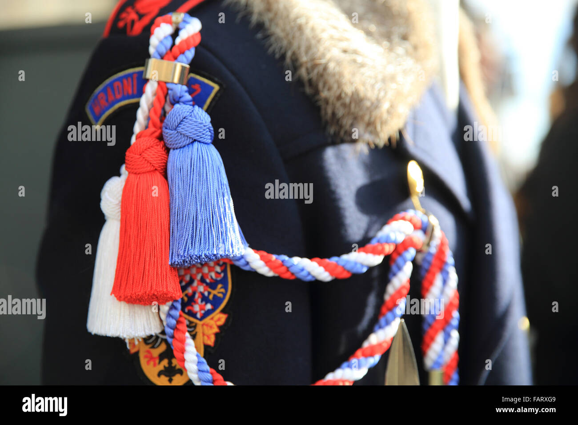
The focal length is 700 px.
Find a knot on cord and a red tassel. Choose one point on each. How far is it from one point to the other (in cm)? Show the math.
Knot on cord: pixel (186, 126), depth ≈ 39.7 cm
Red tassel: pixel (145, 227), depth ≈ 39.8 cm
Gap across the image ≈ 6.2 cm
Depth gap = 39.8 - 39.7 = 0.1 cm
Straight-line distance = sqrt(gap across the image^2 + depth gap^2) = sqrt(6.2^2 + 0.1^2) = 6.2 cm
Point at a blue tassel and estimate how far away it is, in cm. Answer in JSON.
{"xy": [198, 191], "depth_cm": 39.7}
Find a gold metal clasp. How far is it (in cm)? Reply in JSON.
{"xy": [415, 199], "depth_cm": 44.5}
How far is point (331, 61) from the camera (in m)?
0.41
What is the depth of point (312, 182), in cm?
42.2
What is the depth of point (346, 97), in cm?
41.1
